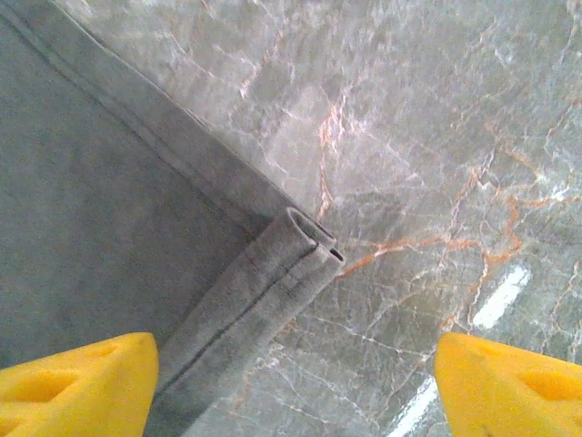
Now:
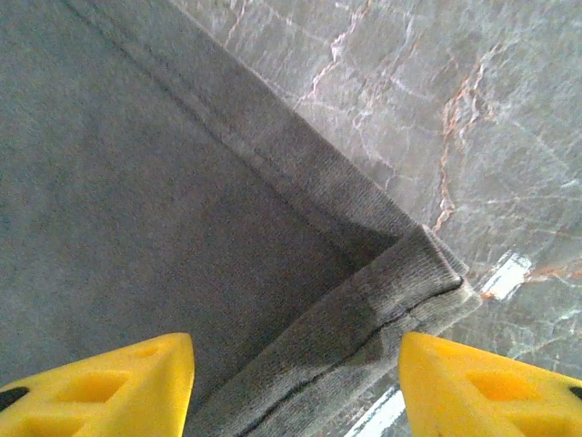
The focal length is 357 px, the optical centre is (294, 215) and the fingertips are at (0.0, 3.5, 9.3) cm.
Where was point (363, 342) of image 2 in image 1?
[259, 297]
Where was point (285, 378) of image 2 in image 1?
[207, 327]
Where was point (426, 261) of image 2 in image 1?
[287, 231]
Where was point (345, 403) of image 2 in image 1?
[255, 349]
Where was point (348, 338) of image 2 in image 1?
[248, 293]
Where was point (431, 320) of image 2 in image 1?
[306, 277]
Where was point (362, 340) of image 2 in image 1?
[258, 295]
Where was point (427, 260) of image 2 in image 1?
[288, 231]
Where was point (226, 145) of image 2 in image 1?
[168, 163]
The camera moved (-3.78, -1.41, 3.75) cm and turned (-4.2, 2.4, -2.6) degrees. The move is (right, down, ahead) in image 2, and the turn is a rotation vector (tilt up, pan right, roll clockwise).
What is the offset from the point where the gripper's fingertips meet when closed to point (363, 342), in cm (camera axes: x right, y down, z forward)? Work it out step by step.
In image 1: (259, 297)
Lens distortion: small
Corrected for the turn = (259, 297) rotated by (4.2, -2.4, 2.6) degrees = (241, 268)
Shift in x = 241 − 363 = -122 px
Pixels from centre = 241 − 294 = -53 px
Depth = (focal length × move right − pixels from centre × move ahead) ÷ shift = (357 × (-3.78) − (-53) × 3.75) ÷ (-122) = (-1349.46 − (-198.75)) ÷ (-122) = -1150.71 ÷ (-122) = 9.4 cm
Right of the camera = (x − centre x) × depth ÷ focal length = (363 − 294) × 9.4 ÷ 357 = 1.8 cm
Down from the camera = (y − centre y) × depth ÷ focal length = (342 − 215) × 9.4 ÷ 357 = 3.3 cm
From the fingertips = (right, down, depth) − fingertips = (1.8, 3.3, 9.4) − (0.0, 3.5, 9.3) = (1.8, -0.2, 0.1) cm
Would the fingertips close on that exact spot? yes
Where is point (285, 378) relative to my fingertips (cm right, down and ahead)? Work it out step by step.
In image 1: (207, 327)
Lens distortion: small
Corrected for the turn = (207, 327) rotated by (4.2, -2.4, 2.6) degrees = (188, 296)
Shift in x = 188 − 285 = -97 px
Pixels from centre = 188 − 294 = -106 px
Depth = (focal length × move right − pixels from centre × move ahead) ÷ shift = (357 × (-3.78) − (-106) × 3.75) ÷ (-97) = (-1349.46 − (-397.5)) ÷ (-97) = -951.96 ÷ (-97) = 9.8 cm
Right of the camera = (x − centre x) × depth ÷ focal length = (285 − 294) × 9.8 ÷ 357 = -0.2 cm
Down from the camera = (y − centre y) × depth ÷ focal length = (378 − 215) × 9.8 ÷ 357 = 4.5 cm
From the fingertips = (right, down, depth) − fingertips = (-0.2, 4.5, 9.8) − (0.0, 3.5, 9.3) = (-0.2, 1.0, 0.5) cm
Would the fingertips close on that exact spot? maybe
